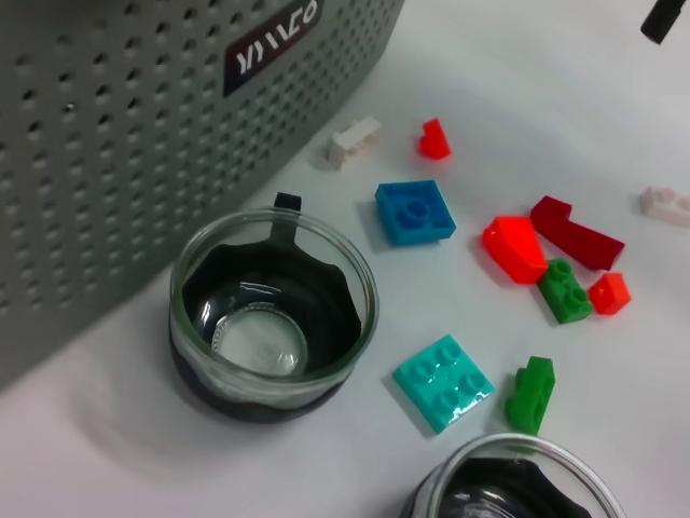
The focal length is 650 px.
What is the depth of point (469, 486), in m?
0.243
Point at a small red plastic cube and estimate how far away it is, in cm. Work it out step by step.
Pixel: (609, 294)
Edges: (601, 278), (618, 311)
Size in the image = √((618 − 601)² + (311 − 278)²) = 37 px
Actual size ≈ 1.8 cm
Depth = focal length × actual size ÷ size in the image = 650 × 1.8 ÷ 37 = 31.6 cm
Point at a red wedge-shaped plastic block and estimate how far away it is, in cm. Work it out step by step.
Pixel: (511, 242)
Edges: (498, 216), (532, 282)
Size in the image = √((532 − 498)² + (282 − 216)²) = 74 px
Actual size ≈ 3.7 cm
Depth = focal length × actual size ÷ size in the image = 650 × 3.7 ÷ 74 = 32.5 cm
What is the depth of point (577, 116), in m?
0.425
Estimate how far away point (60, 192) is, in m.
0.187
